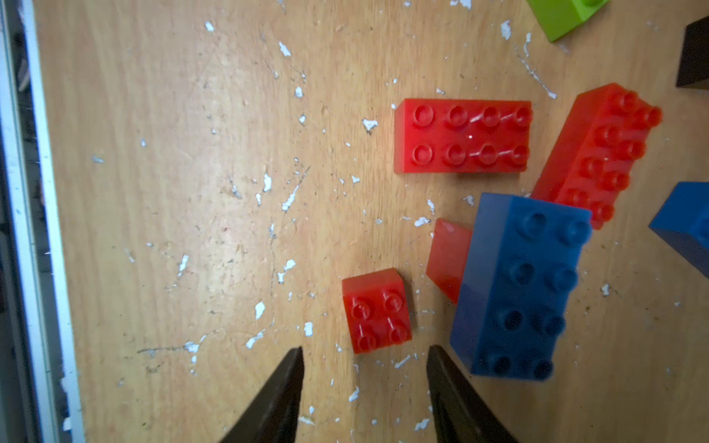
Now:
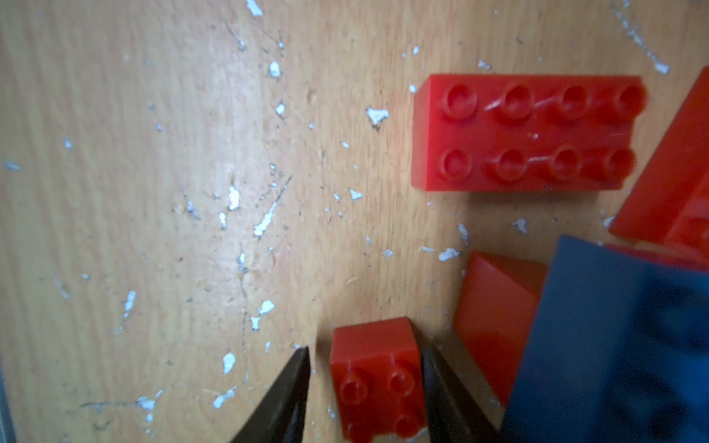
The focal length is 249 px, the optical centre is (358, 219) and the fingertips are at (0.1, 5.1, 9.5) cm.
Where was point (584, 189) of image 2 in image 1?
[502, 170]
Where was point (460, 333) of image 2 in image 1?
[431, 278]
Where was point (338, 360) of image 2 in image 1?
[347, 293]
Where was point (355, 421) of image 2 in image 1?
[363, 334]
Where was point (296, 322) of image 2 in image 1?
[312, 275]
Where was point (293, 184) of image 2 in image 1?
[310, 172]
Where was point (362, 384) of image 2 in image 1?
[365, 306]
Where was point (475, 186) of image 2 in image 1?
[435, 169]
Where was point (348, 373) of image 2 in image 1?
[355, 300]
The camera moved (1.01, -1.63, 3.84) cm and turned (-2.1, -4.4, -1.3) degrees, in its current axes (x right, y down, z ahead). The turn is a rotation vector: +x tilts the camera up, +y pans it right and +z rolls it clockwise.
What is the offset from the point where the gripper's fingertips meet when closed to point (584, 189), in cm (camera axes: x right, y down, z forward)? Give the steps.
Same point in image 1: (502, 170)
Lens distortion: small
Without the rotation = (502, 170) rotated by (2.1, 4.4, 1.3) degrees = (531, 161)
Parallax in x = 531 − 584 = -53 px
Pixels from centre = 531 − 358 = 173 px
Depth = (focal length × move right − pixels from centre × move ahead) / parallax = (249 × 1.01 − 173 × 3.84) / (-53) = (251.49 − 664.32) / (-53) = -412.83 / (-53) = 7.8 cm
Right of the camera = (x − centre x) × depth / focal length = (584 − 358) × 7.8 / 249 = 7.1 cm
Down from the camera = (y − centre y) × depth / focal length = (189 − 219) × 7.8 / 249 = -0.9 cm
From the fingertips = (right, down, depth) − fingertips = (7.1, -0.9, 7.8) − (0.1, 5.1, 9.5) = (7.0, -6.0, -1.7) cm
Between the fingers? no
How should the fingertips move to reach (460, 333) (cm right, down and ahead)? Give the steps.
Same point in image 1: (431, 278)
Lens distortion: small
Without the rotation = (431, 278) rotated by (2.1, 4.4, 1.3) degrees = (450, 272)
Parallax in y = 272 − 333 = -61 px
Pixels from centre = 272 − 219 = 53 px
Depth = (focal length × move down − pixels from centre × move ahead) / parallax = (249 × (-1.63) − 53 × 3.84) / (-61) = (-405.87 − 203.52) / (-61) = -609.39 / (-61) = 10.0 cm
Right of the camera ≈ 4.1 cm
Down from the camera ≈ 4.3 cm
From the fingertips = (right, down, depth) − fingertips = (4.1, 4.3, 10.0) − (0.1, 5.1, 9.5) = (4.0, -0.8, 0.5) cm
Between the fingers? maybe
